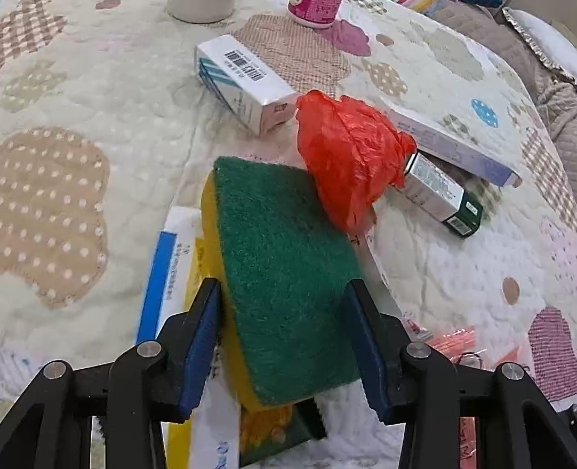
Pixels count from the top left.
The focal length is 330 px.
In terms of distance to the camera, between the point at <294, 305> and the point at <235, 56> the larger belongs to the point at <235, 56>.
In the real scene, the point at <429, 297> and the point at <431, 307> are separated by 6mm, point to point.
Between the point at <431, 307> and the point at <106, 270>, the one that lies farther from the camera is the point at <431, 307>.
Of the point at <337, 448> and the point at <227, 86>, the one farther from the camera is the point at <227, 86>.
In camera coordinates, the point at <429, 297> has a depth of 184mm.
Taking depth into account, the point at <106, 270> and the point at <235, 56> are 147mm apart.
